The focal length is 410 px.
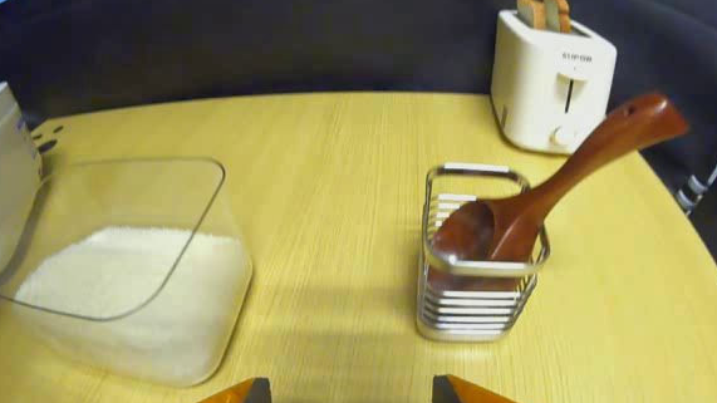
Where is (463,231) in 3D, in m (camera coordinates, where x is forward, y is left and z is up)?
(0.281, -0.076, -0.024)

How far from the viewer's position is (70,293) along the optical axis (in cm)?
26.6

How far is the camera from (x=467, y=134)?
0.516 metres

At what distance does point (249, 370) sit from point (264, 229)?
0.547ft

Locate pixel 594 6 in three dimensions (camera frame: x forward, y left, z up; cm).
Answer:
(47.3, -36.6, 34.0)

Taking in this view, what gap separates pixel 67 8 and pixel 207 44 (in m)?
0.260

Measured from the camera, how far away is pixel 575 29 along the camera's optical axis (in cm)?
45.3

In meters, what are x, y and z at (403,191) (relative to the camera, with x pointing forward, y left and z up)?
(0.422, -0.048, 0.012)

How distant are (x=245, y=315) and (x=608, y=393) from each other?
0.942 feet

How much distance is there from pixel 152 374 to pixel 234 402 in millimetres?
158

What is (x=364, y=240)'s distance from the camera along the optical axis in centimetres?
36.4

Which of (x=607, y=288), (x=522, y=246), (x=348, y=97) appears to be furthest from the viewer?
(x=348, y=97)

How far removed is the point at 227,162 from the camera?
1.615ft

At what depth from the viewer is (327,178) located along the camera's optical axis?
450 millimetres

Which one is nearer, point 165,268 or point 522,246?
point 522,246

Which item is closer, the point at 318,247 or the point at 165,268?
the point at 165,268

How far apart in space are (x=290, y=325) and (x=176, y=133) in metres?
0.421

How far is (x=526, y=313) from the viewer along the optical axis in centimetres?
28.4

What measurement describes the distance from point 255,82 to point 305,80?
3.29 inches

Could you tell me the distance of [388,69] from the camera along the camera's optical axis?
0.604m

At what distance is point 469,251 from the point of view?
0.884 ft

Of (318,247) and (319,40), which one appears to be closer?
(318,247)

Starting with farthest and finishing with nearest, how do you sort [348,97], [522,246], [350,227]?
1. [348,97]
2. [350,227]
3. [522,246]
